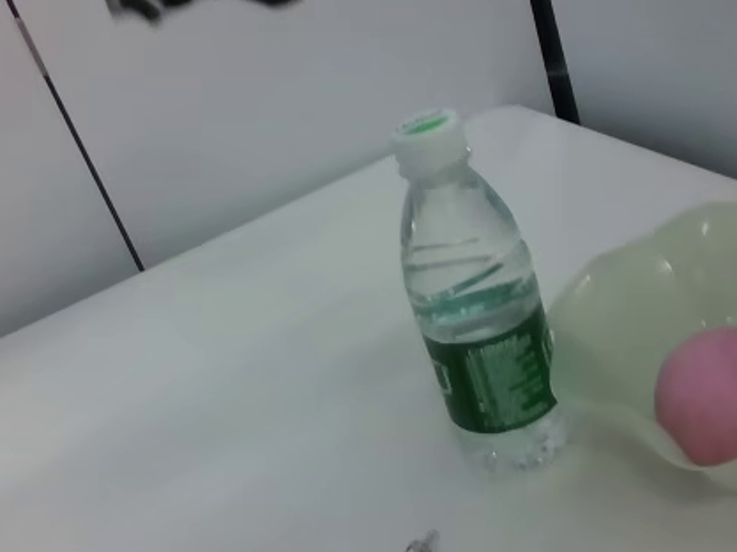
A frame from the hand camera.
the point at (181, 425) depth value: 66 centimeters
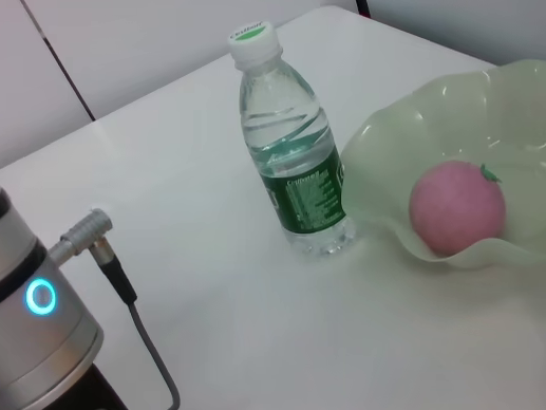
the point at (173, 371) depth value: 45 centimeters
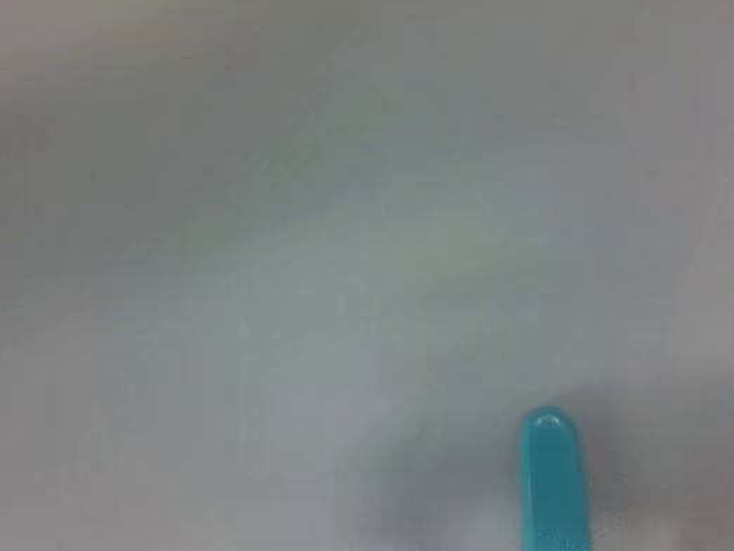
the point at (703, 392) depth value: 21 centimeters
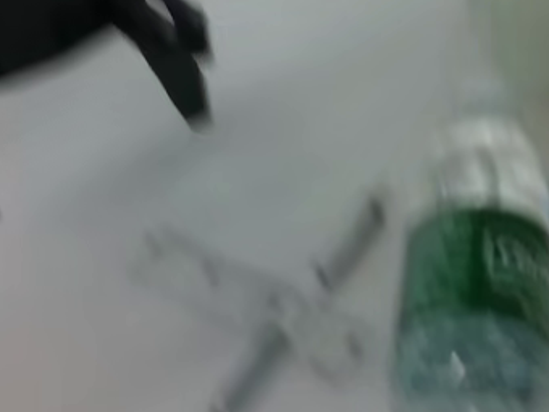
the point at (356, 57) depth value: 55 centimeters
